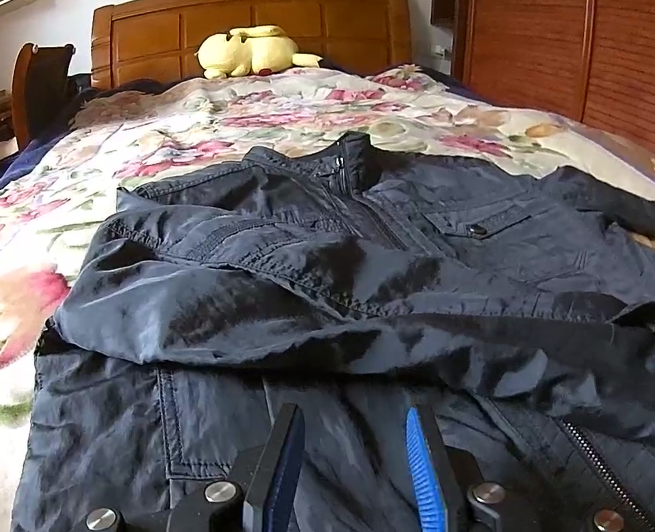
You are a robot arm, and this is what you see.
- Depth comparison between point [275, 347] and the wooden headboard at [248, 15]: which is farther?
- The wooden headboard at [248, 15].
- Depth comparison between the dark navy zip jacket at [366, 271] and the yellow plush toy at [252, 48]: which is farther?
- The yellow plush toy.
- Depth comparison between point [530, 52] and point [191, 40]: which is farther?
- Point [191, 40].
